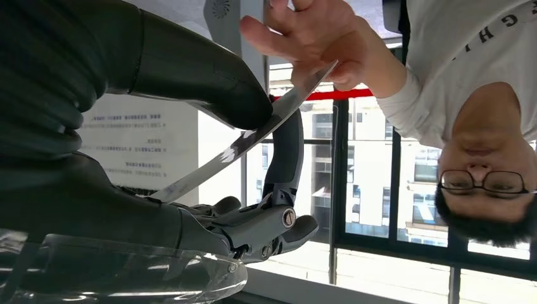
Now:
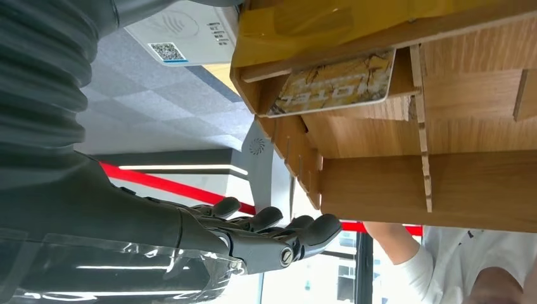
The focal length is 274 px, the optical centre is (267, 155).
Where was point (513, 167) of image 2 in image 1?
out of view
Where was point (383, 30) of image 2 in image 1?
out of view
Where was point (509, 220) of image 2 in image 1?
out of view
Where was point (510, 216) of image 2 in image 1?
out of view
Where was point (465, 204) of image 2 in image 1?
out of view
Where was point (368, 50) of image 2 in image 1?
out of view
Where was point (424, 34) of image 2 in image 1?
out of view
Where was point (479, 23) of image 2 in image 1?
out of view
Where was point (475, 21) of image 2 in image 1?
out of view
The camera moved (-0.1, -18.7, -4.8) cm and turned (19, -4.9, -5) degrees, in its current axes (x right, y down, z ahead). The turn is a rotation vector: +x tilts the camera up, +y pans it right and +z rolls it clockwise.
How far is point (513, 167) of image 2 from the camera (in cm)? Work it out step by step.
In image 1: out of view, so can't triangulate
Depth by eye ≈ 20.0 cm
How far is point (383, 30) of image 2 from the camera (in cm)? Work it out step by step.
In image 1: out of view, so can't triangulate
Depth by eye ≈ 12.4 cm
